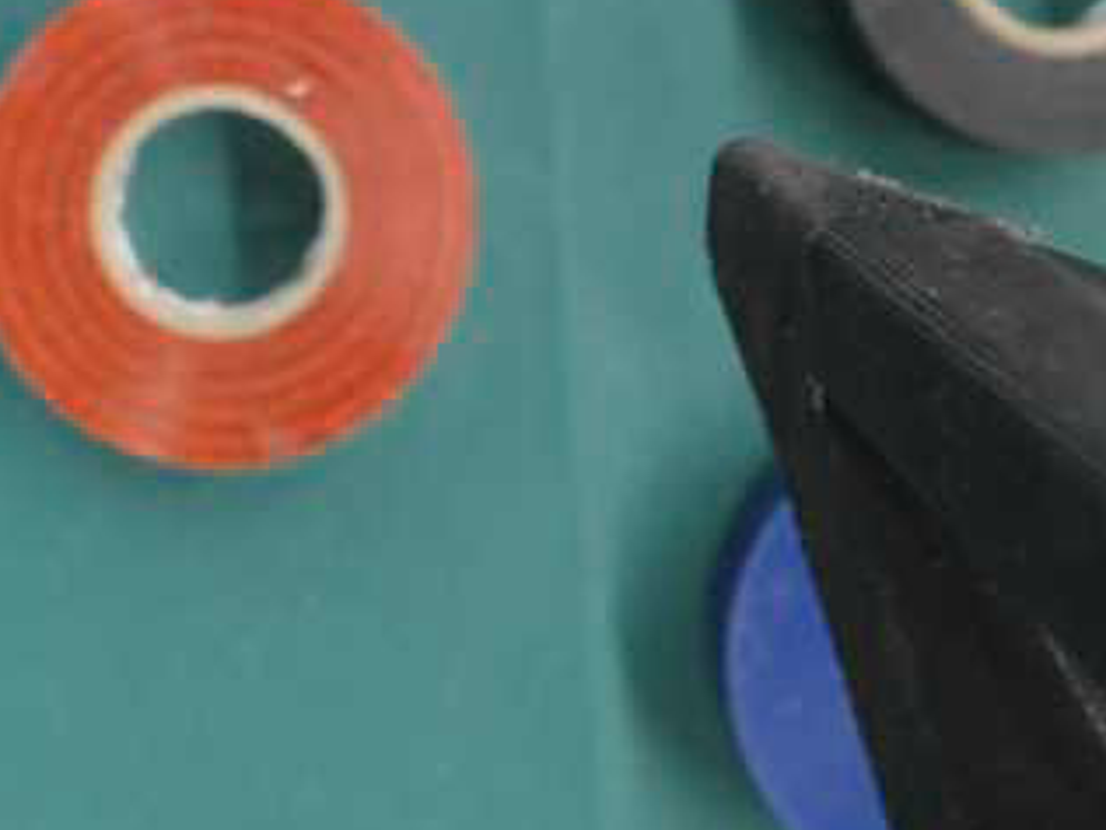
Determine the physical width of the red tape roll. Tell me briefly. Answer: Width-wise, the red tape roll comes in at 74 millimetres.
